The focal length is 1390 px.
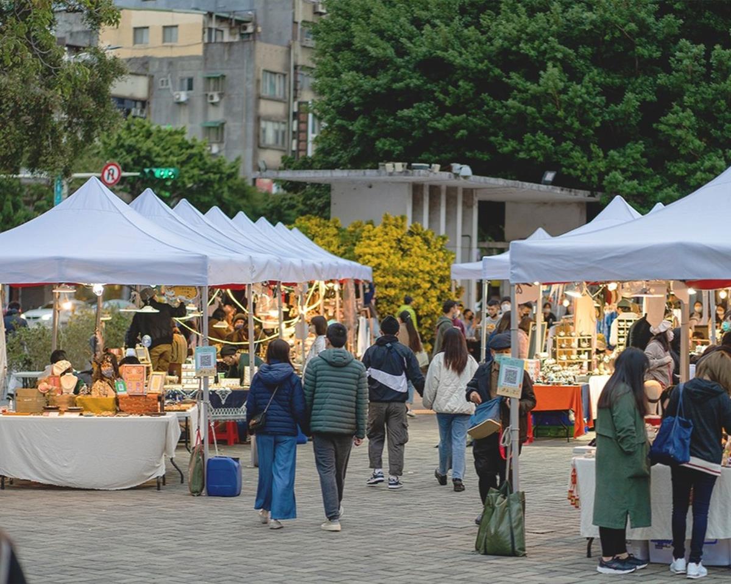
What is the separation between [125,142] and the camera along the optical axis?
171 feet

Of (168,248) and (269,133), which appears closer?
(168,248)

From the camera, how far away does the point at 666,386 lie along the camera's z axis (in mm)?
15531

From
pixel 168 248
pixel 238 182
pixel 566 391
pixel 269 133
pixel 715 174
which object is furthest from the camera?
pixel 269 133

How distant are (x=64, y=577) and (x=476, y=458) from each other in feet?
12.1

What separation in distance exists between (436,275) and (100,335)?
14.9 metres

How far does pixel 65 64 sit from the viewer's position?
835 inches

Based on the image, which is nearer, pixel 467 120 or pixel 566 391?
pixel 566 391

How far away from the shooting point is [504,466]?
11.6 m

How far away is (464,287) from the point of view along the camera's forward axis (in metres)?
33.3

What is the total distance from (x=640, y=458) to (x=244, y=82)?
182 ft

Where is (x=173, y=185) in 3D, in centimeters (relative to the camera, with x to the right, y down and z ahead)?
(-731, -407, 5294)

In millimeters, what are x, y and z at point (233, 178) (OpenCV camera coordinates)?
(-5162, -4458, 54281)

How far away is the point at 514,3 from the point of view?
113 ft

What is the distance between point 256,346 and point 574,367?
5.56m

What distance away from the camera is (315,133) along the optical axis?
209ft

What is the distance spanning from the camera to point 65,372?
15.0m

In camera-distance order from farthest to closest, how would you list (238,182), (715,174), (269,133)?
(269,133) > (238,182) > (715,174)

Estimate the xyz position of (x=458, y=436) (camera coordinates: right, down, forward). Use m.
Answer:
(0.94, 1.46, 14.02)

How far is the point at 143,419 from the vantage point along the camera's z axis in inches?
545

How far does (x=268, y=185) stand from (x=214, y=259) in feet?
169

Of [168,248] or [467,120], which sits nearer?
[168,248]

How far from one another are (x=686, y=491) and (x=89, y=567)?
4.20m
